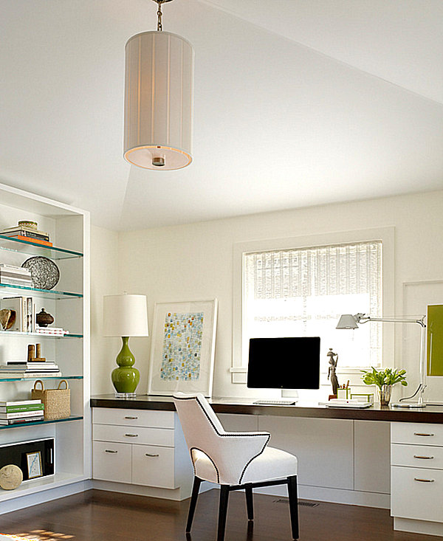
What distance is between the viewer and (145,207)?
5.55 meters

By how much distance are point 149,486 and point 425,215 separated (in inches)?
120

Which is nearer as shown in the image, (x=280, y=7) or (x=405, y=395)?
(x=280, y=7)

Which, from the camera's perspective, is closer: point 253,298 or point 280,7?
point 280,7

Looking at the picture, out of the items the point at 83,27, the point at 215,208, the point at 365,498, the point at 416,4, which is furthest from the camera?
the point at 215,208

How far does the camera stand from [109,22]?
3473 millimetres

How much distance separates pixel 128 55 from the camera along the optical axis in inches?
103

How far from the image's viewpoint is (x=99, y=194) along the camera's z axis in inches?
208

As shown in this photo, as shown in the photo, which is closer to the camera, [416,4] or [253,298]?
[416,4]

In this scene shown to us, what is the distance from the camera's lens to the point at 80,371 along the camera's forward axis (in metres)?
5.10

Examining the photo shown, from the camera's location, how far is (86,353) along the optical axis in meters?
5.15

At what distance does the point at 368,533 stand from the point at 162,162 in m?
2.78

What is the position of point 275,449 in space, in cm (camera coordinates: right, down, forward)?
(35, 119, 403)

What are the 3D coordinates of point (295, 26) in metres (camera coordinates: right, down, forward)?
(0.39, -1.29, 3.21)

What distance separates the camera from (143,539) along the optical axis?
380cm

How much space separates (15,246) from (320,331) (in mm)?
2560

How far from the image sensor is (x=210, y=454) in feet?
12.1

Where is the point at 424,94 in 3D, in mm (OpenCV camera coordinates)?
(1237, -1077, 3715)

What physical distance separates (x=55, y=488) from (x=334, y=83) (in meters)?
3.67

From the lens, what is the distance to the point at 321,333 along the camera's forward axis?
5062mm

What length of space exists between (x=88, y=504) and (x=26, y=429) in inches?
31.9

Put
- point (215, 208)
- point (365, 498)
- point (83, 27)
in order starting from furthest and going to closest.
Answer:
point (215, 208)
point (365, 498)
point (83, 27)

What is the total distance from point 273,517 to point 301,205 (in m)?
2.48
